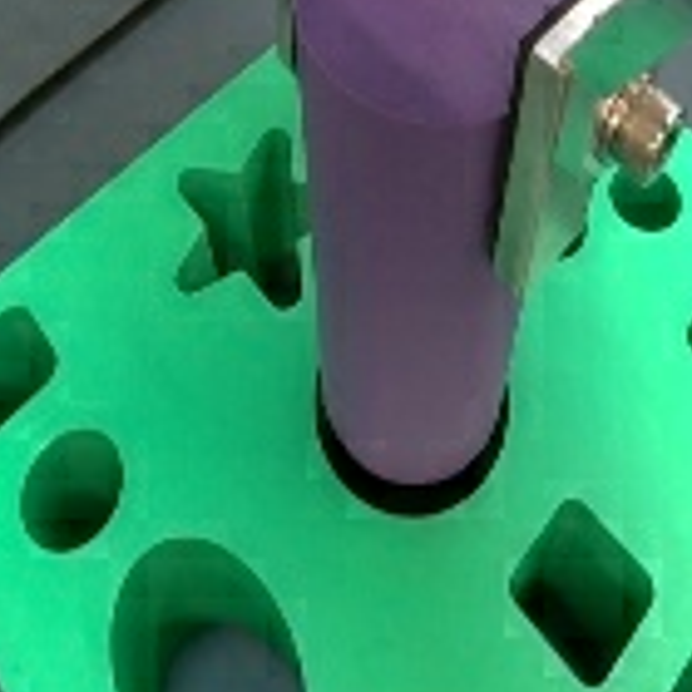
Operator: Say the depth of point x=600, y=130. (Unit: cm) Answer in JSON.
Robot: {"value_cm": 10.8}
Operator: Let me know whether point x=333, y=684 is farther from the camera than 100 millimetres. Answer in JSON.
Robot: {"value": true}
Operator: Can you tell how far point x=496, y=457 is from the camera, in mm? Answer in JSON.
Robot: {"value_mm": 207}
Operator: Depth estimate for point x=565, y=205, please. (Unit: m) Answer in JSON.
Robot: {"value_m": 0.121}
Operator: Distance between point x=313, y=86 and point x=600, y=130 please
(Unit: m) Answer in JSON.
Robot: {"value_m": 0.046}
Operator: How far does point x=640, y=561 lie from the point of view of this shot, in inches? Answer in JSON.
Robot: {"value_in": 7.5}
